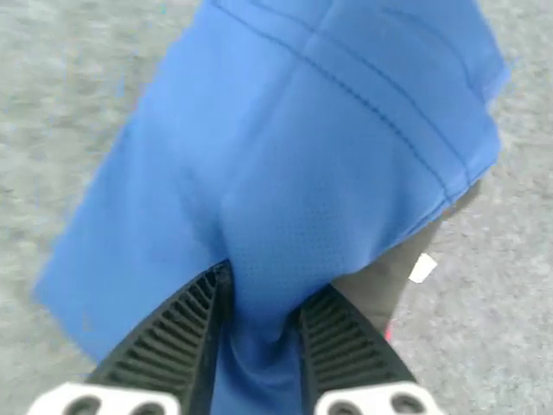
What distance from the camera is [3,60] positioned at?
215mm

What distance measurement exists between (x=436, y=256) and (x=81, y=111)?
25.5 cm

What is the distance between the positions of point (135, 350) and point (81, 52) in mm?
203

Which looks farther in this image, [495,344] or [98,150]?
[495,344]

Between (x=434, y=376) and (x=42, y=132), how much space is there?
0.302m

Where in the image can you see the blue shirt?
(311, 164)

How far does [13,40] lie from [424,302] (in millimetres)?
309

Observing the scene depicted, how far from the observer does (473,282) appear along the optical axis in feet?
0.973

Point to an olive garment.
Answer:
(385,277)

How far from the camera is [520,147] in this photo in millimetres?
311

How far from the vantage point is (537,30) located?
0.319 metres

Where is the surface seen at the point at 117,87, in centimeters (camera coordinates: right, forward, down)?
(-9.9, 23.1, -7.1)

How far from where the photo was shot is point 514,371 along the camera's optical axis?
1.000ft

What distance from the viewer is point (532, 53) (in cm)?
31.7

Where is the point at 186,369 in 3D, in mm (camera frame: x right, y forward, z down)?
(-22, 86, 35)

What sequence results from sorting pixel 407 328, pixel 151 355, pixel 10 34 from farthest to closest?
pixel 407 328
pixel 10 34
pixel 151 355

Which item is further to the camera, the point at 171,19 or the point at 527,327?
the point at 527,327

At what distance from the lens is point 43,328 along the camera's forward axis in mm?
216

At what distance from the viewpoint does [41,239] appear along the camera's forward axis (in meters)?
0.217
